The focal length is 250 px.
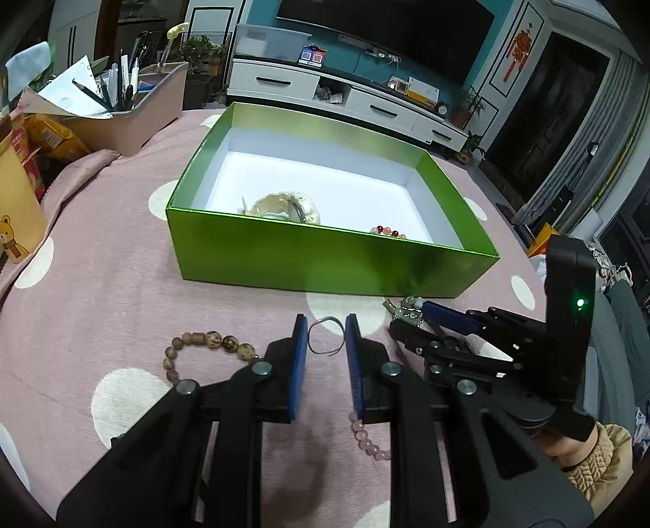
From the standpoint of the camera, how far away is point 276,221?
13.8cm

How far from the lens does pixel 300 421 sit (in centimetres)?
13.6

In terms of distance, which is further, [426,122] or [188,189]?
[426,122]

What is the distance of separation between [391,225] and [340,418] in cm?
22.4

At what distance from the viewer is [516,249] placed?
1.331ft

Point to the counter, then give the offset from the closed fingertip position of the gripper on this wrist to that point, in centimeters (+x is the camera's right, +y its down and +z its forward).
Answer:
[121,264], offset (-17.0, -2.9, 2.7)

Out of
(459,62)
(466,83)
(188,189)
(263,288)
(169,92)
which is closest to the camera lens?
(188,189)

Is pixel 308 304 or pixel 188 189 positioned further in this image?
pixel 308 304

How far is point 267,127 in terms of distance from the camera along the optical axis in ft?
0.905

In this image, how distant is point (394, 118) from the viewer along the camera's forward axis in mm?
1681

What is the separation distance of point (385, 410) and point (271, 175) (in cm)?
27.8

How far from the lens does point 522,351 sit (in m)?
0.131

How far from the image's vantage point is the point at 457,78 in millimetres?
1575

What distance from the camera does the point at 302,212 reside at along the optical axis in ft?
0.665

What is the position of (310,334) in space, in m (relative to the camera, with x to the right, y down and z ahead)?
(-0.010, 0.058, 0.181)

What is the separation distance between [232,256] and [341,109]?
1803 mm

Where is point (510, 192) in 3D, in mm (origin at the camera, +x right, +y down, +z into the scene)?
(1972, -692, 2049)

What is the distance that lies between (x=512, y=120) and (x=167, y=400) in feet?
10.608

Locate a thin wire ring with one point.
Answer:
(315, 329)
